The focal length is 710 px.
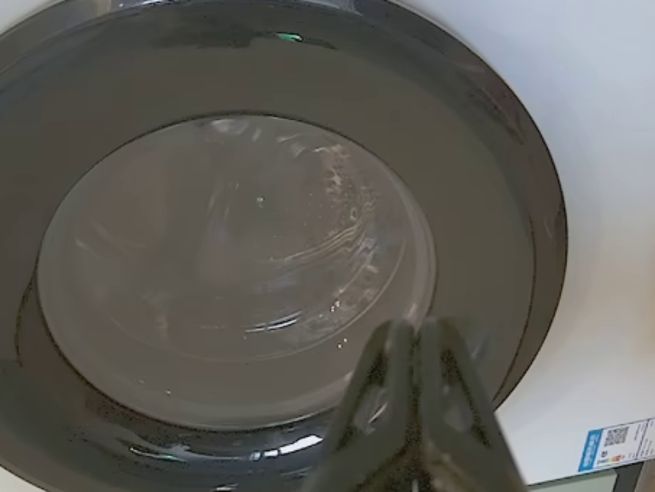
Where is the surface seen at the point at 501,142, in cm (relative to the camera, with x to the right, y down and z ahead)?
(11.9, -7.1, 48.3)

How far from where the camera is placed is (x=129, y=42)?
1.367 ft

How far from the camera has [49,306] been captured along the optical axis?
55.0cm

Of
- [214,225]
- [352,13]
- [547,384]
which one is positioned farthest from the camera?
[547,384]

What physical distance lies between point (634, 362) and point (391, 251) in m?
0.293

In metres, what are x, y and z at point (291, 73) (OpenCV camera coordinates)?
(-0.023, -0.107, 0.445)

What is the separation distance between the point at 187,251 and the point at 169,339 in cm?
8.5

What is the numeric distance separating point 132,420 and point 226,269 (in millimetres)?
152

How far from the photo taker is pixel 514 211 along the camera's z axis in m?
0.518

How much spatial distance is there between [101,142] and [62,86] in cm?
4.4

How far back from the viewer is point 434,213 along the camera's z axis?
0.531 m

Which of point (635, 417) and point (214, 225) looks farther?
point (635, 417)

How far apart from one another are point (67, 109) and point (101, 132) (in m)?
0.024

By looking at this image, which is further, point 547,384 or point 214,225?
point 547,384

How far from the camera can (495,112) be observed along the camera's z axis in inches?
18.48

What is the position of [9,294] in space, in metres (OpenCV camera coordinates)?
(-0.219, 0.033, 0.519)

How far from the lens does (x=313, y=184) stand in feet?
1.780

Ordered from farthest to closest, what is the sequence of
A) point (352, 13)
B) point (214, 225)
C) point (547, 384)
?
point (547, 384) > point (214, 225) > point (352, 13)

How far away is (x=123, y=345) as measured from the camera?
59.1 centimetres

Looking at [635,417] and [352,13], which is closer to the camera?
[352,13]

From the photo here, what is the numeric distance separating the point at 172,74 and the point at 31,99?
3.25 inches

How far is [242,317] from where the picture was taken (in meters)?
0.604

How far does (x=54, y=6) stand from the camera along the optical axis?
409 mm
